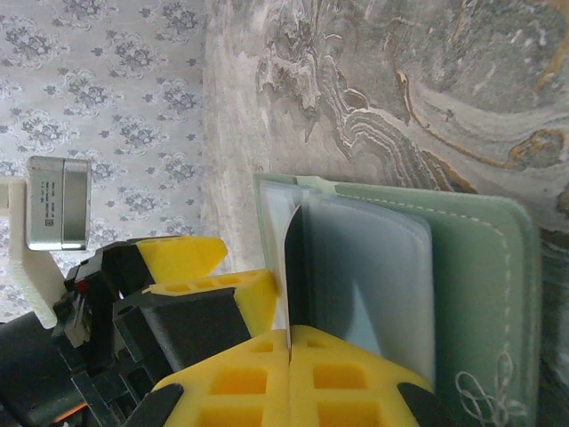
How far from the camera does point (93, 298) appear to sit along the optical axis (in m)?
0.186

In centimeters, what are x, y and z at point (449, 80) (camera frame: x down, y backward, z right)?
(-3.0, -7.8, 3.7)

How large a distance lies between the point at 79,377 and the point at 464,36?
0.176m

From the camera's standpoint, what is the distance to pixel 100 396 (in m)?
0.145

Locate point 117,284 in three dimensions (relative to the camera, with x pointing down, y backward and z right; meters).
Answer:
(0.046, -0.224, -0.109)

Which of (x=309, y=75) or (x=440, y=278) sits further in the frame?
(x=309, y=75)

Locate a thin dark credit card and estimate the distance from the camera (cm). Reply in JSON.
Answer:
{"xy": [293, 268], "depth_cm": 11.5}

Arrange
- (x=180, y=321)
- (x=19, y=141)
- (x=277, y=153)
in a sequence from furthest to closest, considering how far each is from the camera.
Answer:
(x=19, y=141), (x=277, y=153), (x=180, y=321)

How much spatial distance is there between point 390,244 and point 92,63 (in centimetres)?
55.2

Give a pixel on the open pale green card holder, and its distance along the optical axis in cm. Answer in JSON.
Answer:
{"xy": [480, 268], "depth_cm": 6.5}

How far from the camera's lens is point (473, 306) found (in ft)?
0.219

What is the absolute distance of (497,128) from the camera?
0.067 m

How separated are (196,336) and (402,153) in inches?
4.13

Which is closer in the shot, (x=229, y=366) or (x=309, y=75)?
(x=229, y=366)

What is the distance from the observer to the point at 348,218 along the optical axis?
0.102m

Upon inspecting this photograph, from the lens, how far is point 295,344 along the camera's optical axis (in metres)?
0.079

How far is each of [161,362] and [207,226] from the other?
0.365 metres

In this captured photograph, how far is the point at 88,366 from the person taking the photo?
0.145 metres

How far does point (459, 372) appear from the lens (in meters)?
0.070
